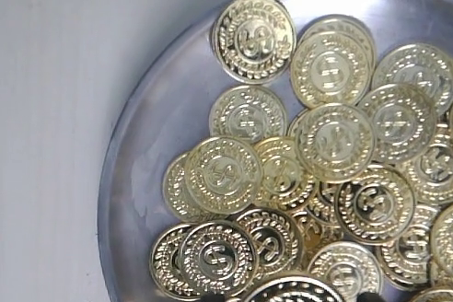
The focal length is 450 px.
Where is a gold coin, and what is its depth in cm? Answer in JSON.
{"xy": [253, 32], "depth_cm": 18.7}
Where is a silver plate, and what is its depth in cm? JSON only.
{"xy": [163, 120], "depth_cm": 19.6}
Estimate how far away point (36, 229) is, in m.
0.202
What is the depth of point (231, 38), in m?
0.187
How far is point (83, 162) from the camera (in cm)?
20.0
